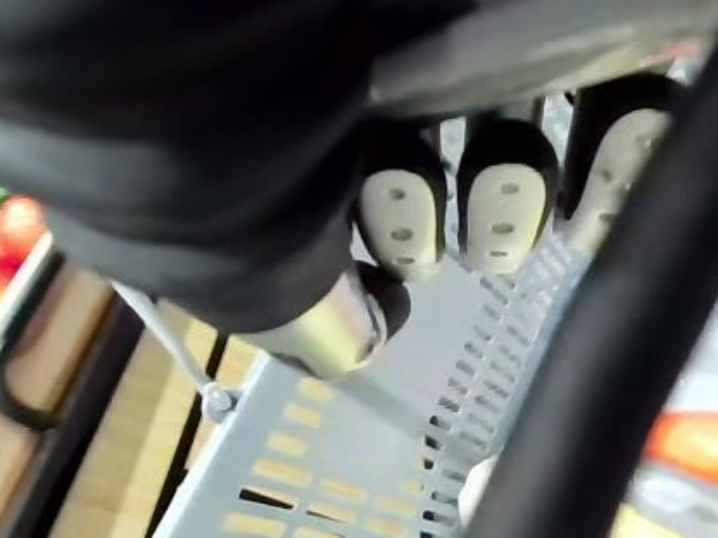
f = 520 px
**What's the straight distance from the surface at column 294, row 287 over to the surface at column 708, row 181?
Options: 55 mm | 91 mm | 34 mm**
55 mm

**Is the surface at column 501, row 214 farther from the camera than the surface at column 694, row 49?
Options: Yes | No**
Yes

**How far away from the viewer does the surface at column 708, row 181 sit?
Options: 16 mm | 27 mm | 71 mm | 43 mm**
43 mm

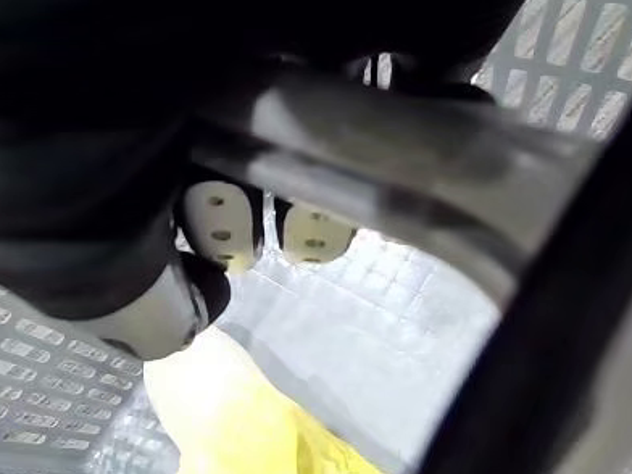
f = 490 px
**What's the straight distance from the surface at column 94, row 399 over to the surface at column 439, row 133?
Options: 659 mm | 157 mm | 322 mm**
322 mm

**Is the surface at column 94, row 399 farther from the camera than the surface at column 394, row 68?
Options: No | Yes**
Yes

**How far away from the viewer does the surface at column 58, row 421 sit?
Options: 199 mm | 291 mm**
291 mm

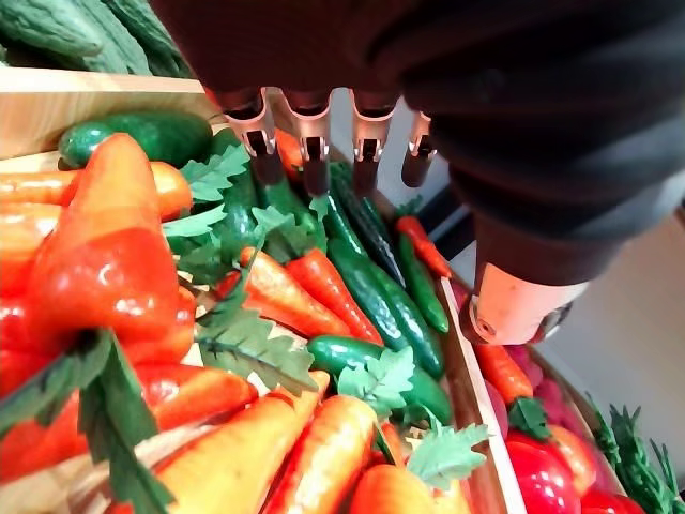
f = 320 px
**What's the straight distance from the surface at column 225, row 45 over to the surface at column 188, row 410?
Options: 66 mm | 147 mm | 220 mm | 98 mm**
147 mm

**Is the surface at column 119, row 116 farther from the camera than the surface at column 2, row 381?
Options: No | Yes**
Yes

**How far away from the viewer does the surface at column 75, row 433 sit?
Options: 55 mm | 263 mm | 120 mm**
120 mm

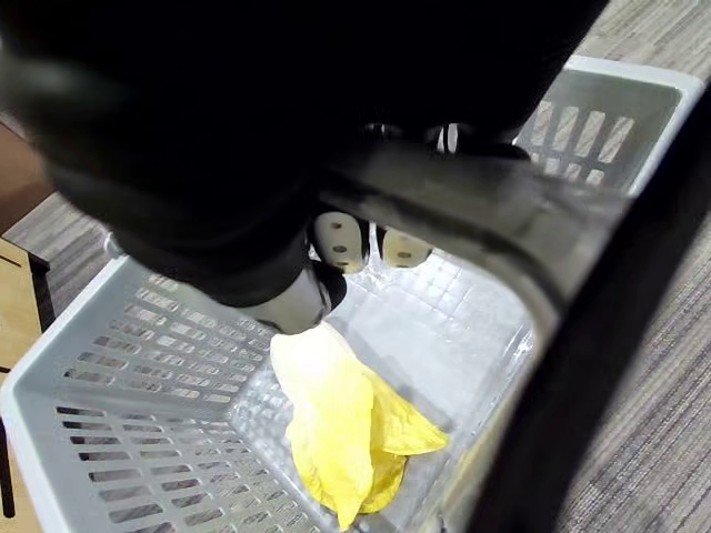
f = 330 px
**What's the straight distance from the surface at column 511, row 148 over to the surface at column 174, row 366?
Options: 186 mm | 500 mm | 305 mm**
305 mm

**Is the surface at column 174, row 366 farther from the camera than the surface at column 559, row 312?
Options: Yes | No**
Yes

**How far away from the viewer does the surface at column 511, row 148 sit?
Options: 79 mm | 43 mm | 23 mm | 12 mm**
79 mm

